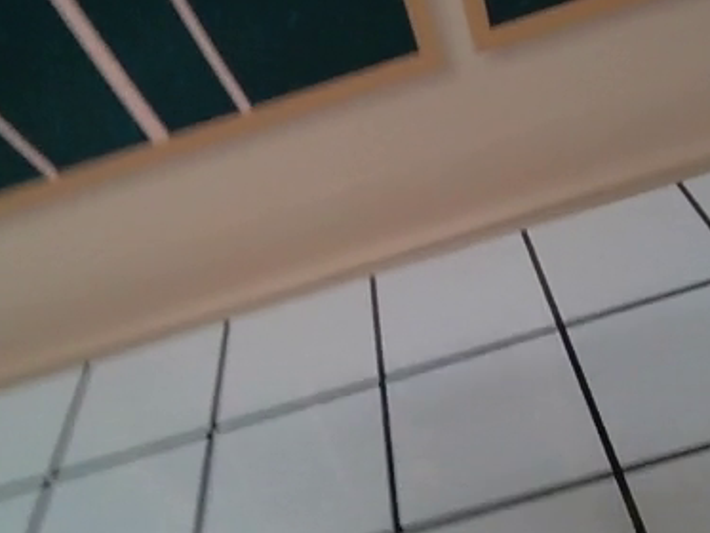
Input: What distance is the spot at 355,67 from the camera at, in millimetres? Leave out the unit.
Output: 454
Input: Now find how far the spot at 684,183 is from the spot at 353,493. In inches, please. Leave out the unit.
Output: 10.8
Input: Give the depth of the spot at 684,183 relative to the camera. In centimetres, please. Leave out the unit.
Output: 44.8
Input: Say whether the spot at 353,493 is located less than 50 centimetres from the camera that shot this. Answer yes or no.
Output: yes
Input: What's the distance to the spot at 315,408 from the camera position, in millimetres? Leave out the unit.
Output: 406
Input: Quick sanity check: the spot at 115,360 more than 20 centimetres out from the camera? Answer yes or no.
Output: yes
